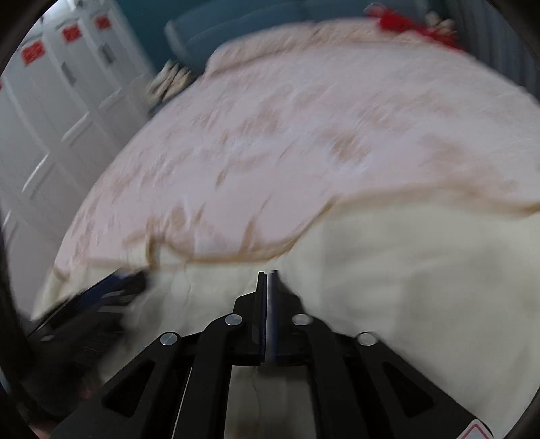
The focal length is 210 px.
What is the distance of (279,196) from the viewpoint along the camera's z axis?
0.185 meters

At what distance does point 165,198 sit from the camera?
257 mm

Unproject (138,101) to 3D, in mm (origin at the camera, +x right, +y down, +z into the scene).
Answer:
(-1079, -1031, 1225)

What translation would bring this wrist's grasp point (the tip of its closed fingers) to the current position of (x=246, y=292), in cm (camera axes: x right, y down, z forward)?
(-1.8, 0.9, 1.0)

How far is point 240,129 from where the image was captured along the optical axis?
0.997ft

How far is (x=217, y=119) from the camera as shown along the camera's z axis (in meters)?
0.375

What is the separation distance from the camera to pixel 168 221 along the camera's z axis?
22.3 centimetres

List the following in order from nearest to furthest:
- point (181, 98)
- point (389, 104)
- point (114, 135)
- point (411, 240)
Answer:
point (411, 240), point (389, 104), point (181, 98), point (114, 135)

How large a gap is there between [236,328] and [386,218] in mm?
120

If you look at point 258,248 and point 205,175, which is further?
point 205,175

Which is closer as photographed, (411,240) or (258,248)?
(411,240)

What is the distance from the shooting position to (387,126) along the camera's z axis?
0.197 metres

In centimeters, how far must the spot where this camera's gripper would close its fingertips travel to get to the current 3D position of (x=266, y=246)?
3.7

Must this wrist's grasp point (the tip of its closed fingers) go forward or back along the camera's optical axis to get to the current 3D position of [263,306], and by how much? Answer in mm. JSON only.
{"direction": "back", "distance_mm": 39}

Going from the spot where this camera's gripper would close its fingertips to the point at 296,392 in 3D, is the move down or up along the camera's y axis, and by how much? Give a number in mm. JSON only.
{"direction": "down", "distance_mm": 56}

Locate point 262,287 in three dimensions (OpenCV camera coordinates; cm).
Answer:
(-0.4, 3.1, 10.3)

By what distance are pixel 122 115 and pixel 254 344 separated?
1.727m

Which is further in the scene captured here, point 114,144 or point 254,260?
point 114,144

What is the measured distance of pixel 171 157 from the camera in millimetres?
337

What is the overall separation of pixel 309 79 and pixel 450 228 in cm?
42.7

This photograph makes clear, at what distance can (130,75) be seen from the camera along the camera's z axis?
1076 millimetres

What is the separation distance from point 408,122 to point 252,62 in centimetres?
98.2

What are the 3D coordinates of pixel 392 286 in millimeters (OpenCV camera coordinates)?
(71, 35, 103)

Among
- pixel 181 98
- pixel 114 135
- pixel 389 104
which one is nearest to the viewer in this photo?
pixel 389 104

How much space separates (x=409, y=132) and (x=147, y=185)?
1.274 feet

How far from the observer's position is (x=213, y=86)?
681mm

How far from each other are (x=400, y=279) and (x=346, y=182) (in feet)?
0.308
